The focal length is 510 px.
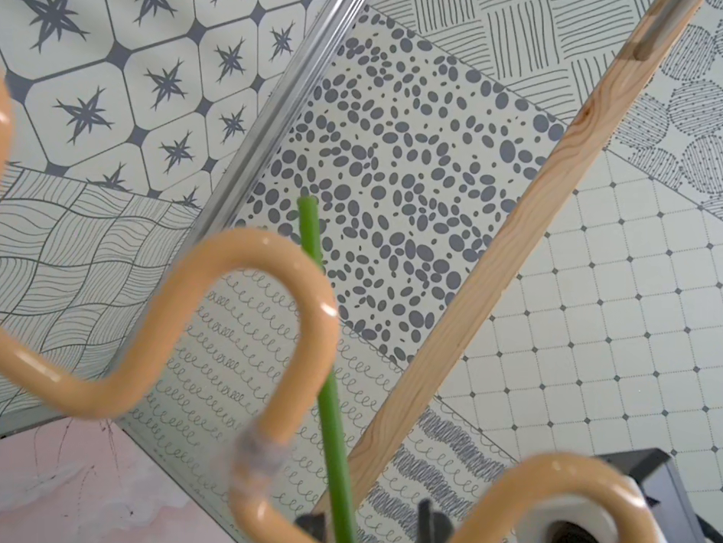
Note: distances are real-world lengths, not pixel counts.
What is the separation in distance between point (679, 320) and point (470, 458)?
278 mm

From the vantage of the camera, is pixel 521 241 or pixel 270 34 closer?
pixel 521 241

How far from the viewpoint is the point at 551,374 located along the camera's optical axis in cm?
60.1

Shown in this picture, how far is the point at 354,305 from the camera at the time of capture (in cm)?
66.5

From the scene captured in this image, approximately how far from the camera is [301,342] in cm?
6.6

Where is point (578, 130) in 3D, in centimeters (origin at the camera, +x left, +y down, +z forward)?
(-13.1, -8.0, 30.5)

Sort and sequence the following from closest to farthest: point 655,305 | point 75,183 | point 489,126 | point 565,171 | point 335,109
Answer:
point 565,171, point 75,183, point 655,305, point 489,126, point 335,109

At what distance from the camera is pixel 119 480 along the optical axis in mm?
585

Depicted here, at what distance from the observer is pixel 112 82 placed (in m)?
0.448

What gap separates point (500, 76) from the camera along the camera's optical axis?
2.024ft

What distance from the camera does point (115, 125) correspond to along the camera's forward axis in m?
0.478

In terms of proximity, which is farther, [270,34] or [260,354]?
[260,354]

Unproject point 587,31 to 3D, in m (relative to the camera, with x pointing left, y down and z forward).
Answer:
(-0.266, -0.263, 0.589)

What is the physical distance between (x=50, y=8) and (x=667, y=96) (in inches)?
23.63

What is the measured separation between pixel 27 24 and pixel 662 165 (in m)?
0.610

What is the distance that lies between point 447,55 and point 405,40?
0.188 ft

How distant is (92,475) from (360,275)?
365 mm

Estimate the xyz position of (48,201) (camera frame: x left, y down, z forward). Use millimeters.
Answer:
(279, -59, 464)

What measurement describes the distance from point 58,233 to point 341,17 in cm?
41.4

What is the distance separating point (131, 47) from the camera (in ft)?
1.452

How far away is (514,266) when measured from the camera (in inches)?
12.38

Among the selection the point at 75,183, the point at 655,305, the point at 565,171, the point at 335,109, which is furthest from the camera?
the point at 335,109

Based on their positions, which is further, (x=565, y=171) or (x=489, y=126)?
(x=489, y=126)
